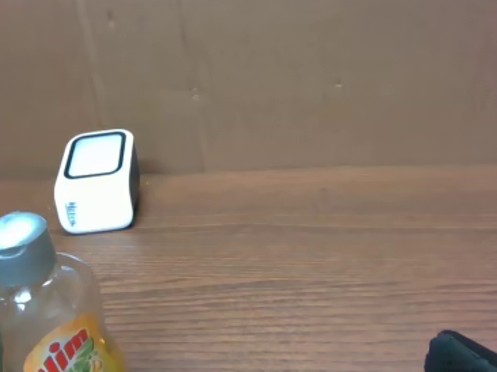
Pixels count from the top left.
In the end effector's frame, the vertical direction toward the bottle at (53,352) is down.
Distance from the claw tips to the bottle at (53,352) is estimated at 157 millimetres.
